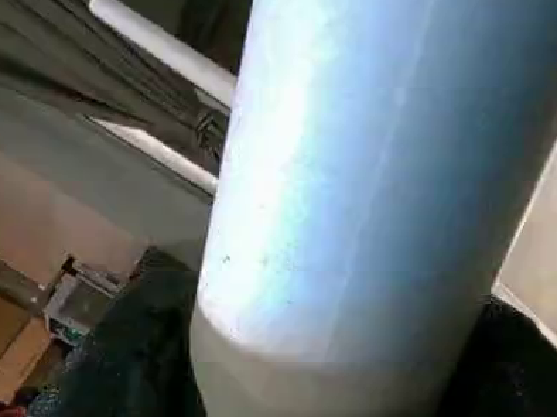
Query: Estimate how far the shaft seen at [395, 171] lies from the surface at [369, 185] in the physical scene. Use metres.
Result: 0.003 metres
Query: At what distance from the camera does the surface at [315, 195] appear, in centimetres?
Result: 6.0 centimetres
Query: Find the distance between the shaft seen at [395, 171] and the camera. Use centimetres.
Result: 5.9 centimetres
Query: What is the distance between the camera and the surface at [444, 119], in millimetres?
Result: 57 millimetres
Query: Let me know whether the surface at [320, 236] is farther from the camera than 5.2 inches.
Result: nope
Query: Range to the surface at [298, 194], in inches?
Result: 2.4 inches
